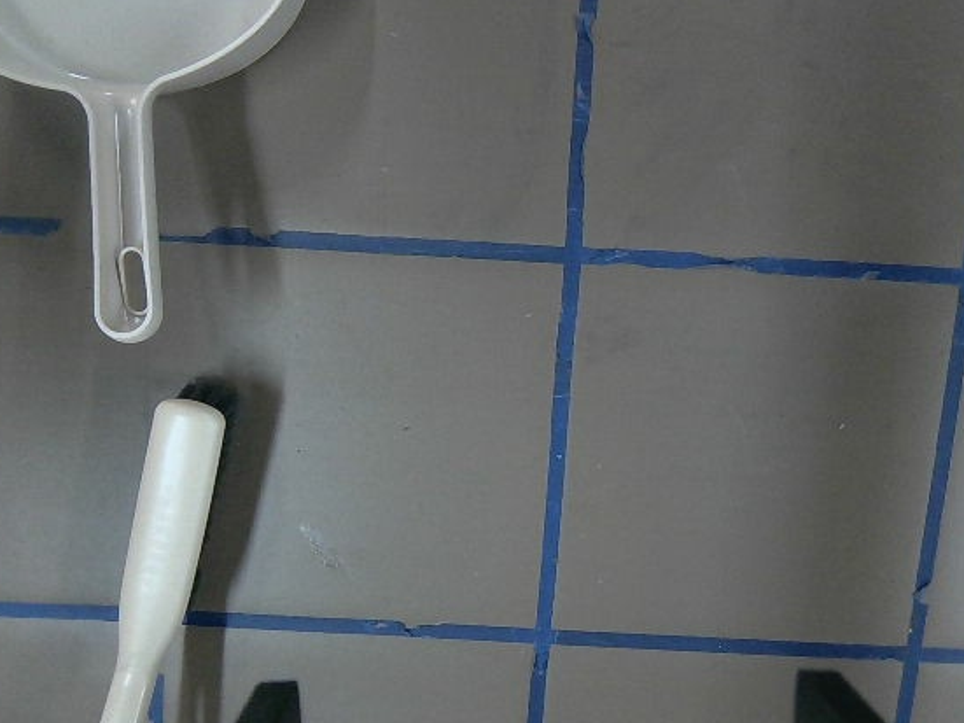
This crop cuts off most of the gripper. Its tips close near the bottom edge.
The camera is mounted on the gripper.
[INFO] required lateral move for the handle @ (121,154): Left
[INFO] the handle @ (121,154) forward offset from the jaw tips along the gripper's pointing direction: 0.265 m
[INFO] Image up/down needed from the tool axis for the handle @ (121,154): Up
